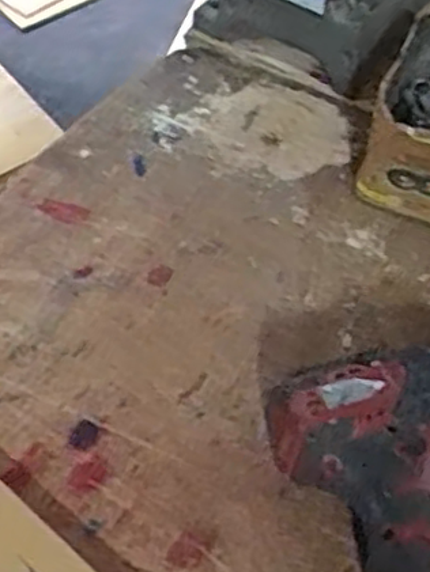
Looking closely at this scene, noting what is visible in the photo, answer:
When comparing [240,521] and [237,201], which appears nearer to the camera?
[240,521]

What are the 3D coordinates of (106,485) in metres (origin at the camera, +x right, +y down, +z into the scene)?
(-0.060, 0.110, 0.466)

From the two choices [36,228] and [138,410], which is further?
[36,228]

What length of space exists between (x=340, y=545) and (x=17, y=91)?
1357 millimetres

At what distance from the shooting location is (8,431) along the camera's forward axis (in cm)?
49.0

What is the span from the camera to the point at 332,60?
24.99 inches

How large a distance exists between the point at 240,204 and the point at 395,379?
0.20m

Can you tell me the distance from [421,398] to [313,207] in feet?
0.61

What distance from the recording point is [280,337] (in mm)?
521

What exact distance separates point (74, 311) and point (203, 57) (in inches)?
10.55

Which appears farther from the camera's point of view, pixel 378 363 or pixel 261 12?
pixel 261 12

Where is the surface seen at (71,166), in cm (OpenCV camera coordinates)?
(-10.6, -8.8, 61.9)

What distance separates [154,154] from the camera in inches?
24.58

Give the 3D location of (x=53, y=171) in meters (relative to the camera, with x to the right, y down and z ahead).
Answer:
(-0.118, -0.084, 0.618)

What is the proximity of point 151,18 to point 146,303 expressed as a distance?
1.45m

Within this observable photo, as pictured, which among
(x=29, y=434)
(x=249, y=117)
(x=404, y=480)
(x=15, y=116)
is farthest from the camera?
(x=15, y=116)

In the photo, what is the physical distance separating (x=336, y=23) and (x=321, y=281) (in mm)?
202

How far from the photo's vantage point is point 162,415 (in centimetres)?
49.2

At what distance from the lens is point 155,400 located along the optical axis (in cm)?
49.8

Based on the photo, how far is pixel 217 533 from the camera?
1.466 ft

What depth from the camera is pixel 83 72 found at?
1841 mm

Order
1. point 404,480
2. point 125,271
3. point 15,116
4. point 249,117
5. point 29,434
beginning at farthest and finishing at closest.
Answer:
point 15,116, point 249,117, point 125,271, point 29,434, point 404,480

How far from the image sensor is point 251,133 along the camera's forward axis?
628 millimetres
